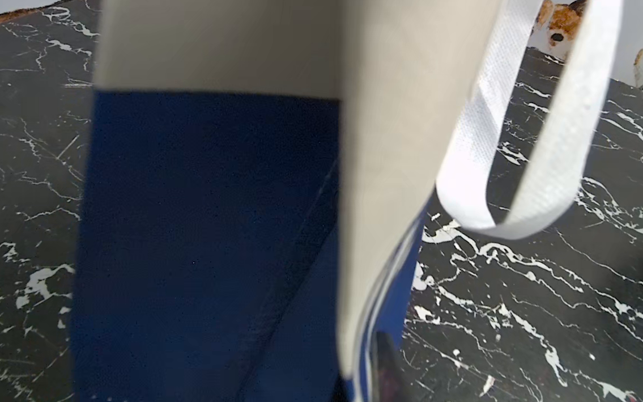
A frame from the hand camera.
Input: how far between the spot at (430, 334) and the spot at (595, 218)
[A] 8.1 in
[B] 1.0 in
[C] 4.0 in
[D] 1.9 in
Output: A
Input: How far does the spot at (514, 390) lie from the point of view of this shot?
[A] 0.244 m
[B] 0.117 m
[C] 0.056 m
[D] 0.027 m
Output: A
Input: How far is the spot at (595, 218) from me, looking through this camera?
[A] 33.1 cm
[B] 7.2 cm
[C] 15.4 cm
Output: A
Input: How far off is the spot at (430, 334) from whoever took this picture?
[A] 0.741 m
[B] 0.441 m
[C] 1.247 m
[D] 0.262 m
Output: D
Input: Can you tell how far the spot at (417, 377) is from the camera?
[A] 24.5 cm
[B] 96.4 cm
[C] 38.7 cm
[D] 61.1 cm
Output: A
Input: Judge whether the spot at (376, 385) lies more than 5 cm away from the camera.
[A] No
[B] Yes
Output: B
